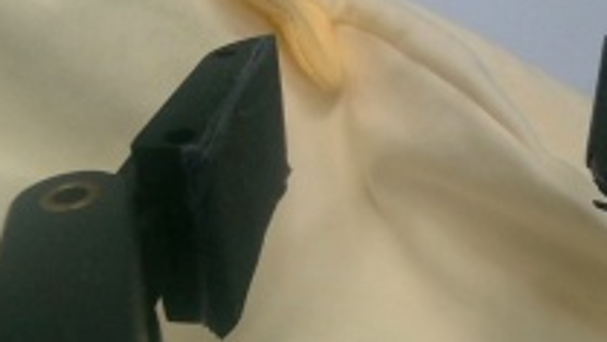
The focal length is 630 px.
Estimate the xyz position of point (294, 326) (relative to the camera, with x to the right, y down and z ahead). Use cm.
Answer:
(-0.1, 3.8, 15.6)

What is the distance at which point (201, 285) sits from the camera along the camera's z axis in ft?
0.287

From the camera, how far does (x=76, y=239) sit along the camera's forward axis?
0.074 meters

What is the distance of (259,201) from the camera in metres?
0.102

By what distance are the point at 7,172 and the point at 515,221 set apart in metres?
0.120

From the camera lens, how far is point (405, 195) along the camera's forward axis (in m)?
0.171

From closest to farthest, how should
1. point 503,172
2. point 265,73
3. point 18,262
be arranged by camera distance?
point 18,262
point 265,73
point 503,172

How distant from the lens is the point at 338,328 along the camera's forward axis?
15.8 centimetres

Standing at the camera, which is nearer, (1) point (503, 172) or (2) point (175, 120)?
(2) point (175, 120)

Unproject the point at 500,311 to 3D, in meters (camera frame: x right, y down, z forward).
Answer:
(0.052, 0.037, 0.162)

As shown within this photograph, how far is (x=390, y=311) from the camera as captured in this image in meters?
0.162

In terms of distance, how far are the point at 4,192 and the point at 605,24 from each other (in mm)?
207

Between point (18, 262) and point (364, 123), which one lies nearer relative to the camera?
point (18, 262)

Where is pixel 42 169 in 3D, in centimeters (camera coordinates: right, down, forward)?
(-5.7, -0.1, 15.0)

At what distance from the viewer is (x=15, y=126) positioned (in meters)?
0.152

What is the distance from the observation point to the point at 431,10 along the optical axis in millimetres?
218

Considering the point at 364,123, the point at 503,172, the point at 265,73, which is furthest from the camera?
the point at 364,123

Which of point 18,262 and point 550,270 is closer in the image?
point 18,262

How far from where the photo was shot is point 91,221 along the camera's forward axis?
0.076 m

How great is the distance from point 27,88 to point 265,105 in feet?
0.241

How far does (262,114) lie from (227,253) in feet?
0.083

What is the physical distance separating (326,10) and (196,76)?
88 mm

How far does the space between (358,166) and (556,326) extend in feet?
0.223
